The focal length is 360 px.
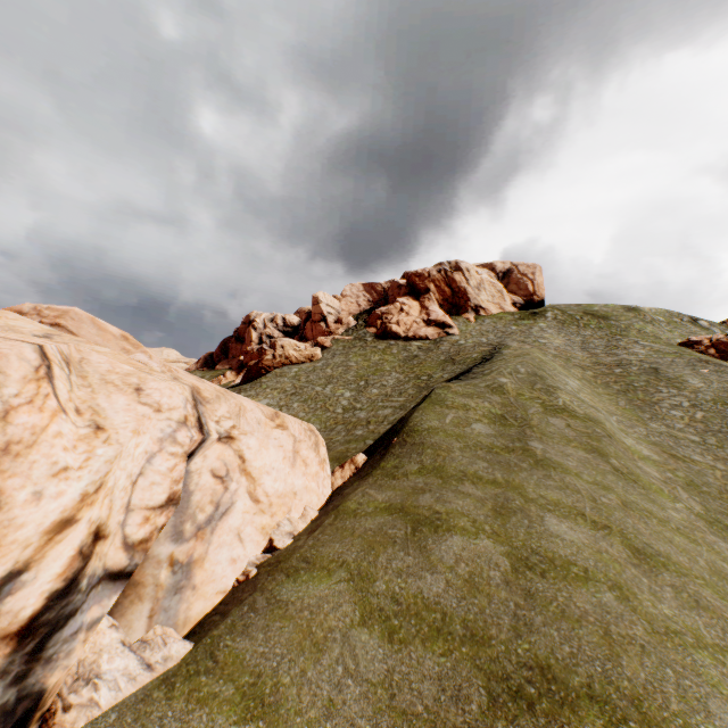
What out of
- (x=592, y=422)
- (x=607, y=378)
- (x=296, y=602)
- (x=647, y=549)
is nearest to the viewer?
(x=296, y=602)

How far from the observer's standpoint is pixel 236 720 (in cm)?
692

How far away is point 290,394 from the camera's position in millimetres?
40281

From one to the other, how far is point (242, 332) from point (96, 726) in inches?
2716

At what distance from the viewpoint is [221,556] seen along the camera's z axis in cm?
1136

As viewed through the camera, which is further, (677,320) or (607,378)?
(677,320)

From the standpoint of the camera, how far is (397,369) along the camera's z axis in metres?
45.0

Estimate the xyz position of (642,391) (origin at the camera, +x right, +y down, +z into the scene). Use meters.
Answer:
(23.32, 2.34, 30.52)

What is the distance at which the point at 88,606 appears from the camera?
689 cm

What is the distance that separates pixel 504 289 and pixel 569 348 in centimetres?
2384

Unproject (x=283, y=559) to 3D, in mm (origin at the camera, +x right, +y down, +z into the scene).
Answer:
(-2513, 6113, 11406)

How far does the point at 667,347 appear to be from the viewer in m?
44.0

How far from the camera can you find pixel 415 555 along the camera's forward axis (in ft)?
34.7

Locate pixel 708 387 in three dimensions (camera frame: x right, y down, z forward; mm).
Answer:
(28359, 1922, 30000)

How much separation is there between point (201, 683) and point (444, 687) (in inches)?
198

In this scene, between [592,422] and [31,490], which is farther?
[592,422]

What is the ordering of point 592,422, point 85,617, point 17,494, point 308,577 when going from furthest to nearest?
point 592,422 → point 308,577 → point 85,617 → point 17,494

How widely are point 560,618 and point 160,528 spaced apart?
384 inches

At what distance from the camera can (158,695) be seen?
23.9 ft

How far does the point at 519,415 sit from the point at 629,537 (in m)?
8.93

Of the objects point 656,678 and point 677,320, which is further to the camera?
point 677,320

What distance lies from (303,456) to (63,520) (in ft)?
35.9

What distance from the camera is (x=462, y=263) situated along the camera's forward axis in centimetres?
6425
